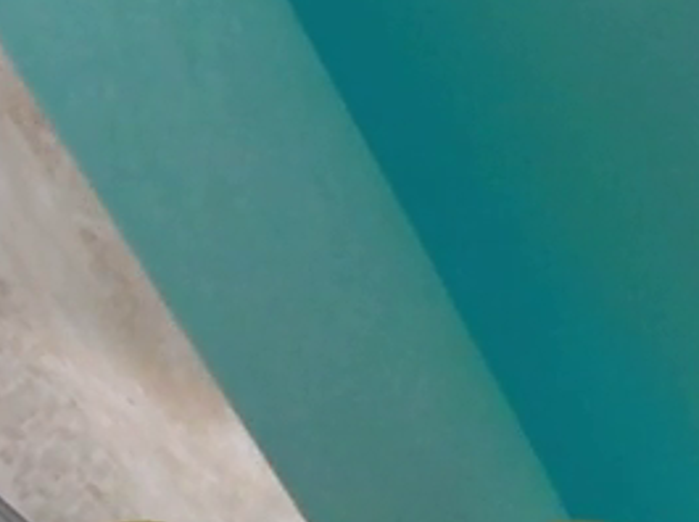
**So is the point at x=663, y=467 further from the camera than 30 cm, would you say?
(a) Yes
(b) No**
b

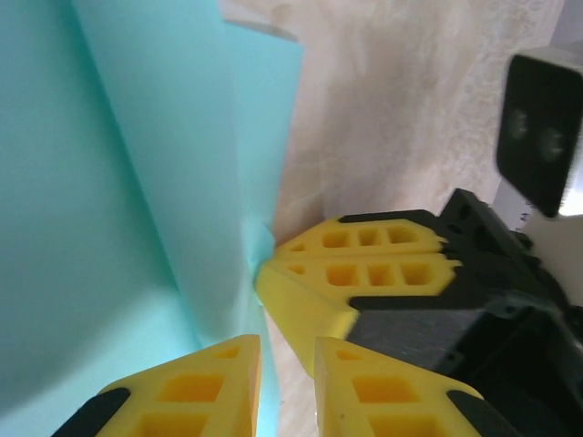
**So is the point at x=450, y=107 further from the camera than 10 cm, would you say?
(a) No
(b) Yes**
b

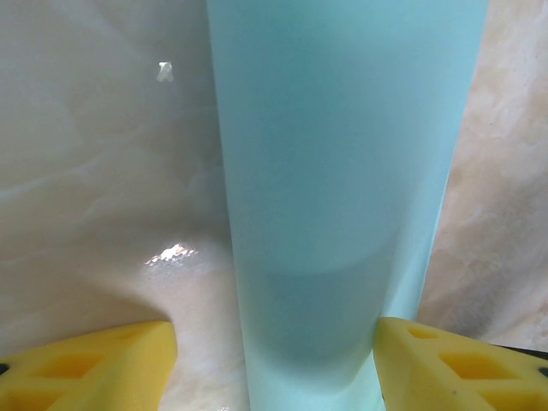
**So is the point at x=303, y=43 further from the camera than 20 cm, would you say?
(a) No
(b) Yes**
a

